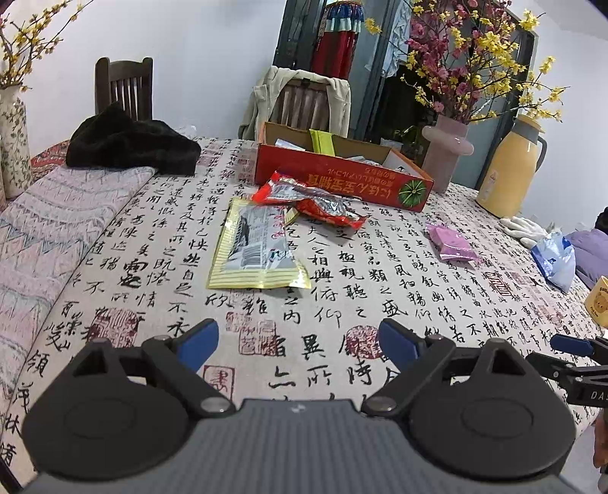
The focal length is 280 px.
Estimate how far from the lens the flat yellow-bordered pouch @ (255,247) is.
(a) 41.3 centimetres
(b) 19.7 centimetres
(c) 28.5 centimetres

c

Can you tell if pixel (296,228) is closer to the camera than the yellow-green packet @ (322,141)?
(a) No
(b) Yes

b

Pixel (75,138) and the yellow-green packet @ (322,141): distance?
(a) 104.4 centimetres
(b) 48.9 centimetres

b

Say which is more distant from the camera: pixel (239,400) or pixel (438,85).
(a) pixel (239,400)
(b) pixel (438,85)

b

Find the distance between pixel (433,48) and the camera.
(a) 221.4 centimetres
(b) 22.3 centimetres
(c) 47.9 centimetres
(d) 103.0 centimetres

c

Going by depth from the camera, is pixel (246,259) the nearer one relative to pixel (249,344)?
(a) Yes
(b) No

b

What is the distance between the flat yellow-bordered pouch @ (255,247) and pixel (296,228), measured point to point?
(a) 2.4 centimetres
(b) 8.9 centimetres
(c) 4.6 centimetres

b

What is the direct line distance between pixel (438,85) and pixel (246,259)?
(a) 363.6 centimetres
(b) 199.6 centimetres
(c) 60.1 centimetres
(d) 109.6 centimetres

c

